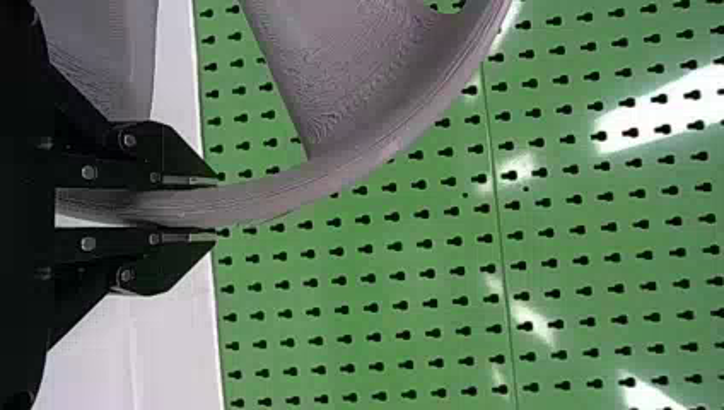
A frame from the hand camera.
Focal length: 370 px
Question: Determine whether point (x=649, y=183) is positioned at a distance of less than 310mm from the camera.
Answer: no

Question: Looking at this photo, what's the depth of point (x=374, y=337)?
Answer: 636mm

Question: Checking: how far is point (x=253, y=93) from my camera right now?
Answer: 652mm

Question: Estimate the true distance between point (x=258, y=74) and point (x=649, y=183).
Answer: 677mm

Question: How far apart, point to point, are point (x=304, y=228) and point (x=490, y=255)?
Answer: 318mm

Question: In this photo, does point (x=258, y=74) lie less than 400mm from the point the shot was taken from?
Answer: no

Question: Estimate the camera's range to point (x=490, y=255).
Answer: 611mm

